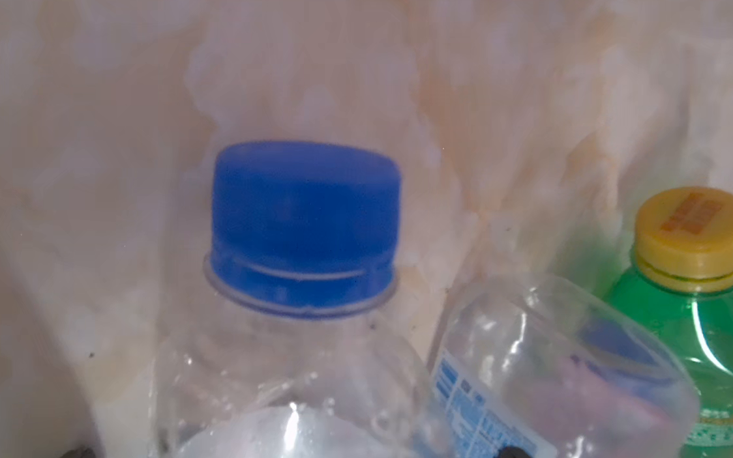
> how far away is point (501, 123) from the camera in this shot
Measure in centimetres. Just the number.
13.3
> What is the direct line distance between point (142, 334) and point (501, 123)? Measure in centimetres. Just the number.
10.8
> How far from point (550, 48) is point (424, 139)? Measure in centimetres. Just the number.
4.7
> Let me know the depth of point (597, 140). Measure in centimetres. Just the number.
16.7
> Tell which is farther away: point (424, 139) or point (142, 334).
point (424, 139)
